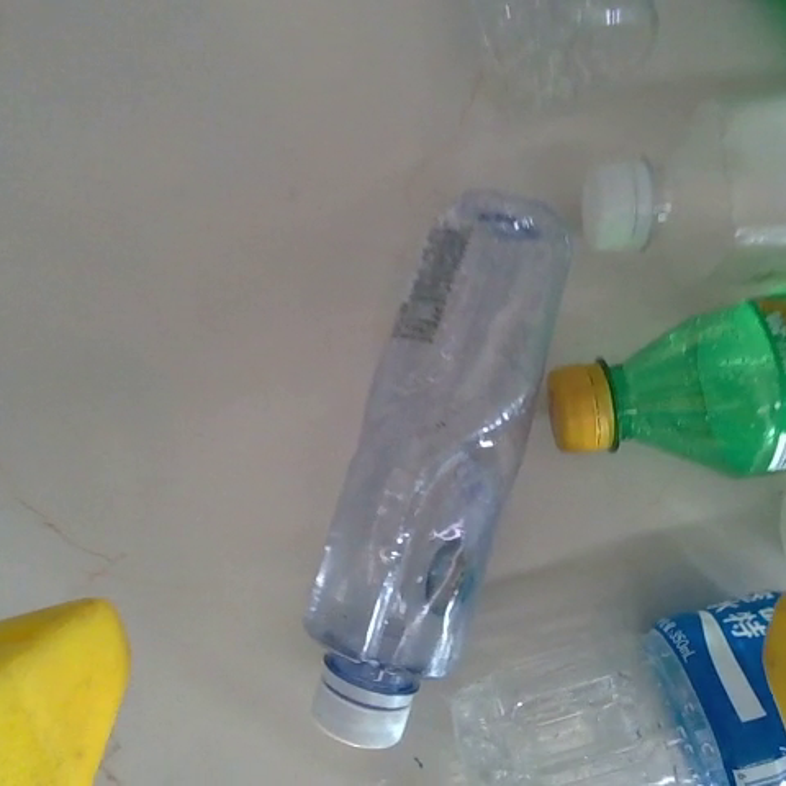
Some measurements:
Input: If a curtain were drawn across the photo starting from the left edge, would the blue-labelled bottle near (695, 698) be hidden before the centre is?
Output: No.
Input: Ignoring the half of the frame that the blue-labelled bottle near (695, 698) is in, which half remains to look at, left or right?
Output: Left.
Input: After turning this image 90 degrees to the right, is the green bottle near (760, 387) in the bottom or top half?
Output: Bottom.
